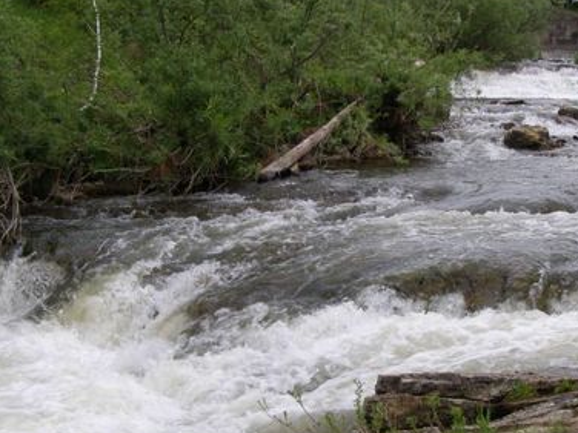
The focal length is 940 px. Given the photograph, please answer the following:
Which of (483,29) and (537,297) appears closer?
(537,297)

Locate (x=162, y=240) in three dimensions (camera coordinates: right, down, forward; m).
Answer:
(-1.64, 0.31, 12.49)

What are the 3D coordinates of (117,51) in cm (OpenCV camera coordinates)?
(-302, -293, 1706)

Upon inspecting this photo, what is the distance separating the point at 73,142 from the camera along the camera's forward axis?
604 inches

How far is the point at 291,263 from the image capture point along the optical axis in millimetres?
11026

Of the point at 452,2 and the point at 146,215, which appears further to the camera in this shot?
the point at 452,2

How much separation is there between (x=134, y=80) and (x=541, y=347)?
9.69 meters

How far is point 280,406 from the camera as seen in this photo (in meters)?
7.82

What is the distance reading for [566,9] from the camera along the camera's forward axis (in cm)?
6741

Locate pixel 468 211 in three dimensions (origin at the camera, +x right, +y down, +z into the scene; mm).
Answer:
(2556, -77, 13250)

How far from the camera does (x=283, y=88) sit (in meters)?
17.4

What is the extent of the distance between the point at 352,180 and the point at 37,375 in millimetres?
8567

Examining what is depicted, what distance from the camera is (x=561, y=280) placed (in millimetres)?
9500

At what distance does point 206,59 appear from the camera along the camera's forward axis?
16.0 m

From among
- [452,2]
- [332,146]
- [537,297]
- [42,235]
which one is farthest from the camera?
[452,2]

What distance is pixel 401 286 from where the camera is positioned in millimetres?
9689

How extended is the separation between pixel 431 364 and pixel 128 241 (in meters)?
5.71

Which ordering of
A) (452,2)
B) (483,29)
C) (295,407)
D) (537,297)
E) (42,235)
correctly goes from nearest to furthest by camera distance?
1. (295,407)
2. (537,297)
3. (42,235)
4. (452,2)
5. (483,29)

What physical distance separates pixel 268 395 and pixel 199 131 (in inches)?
331

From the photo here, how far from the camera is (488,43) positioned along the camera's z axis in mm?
36806

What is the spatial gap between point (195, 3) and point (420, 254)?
301 inches

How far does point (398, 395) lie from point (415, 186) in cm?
1020

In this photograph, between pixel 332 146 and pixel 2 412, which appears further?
pixel 332 146
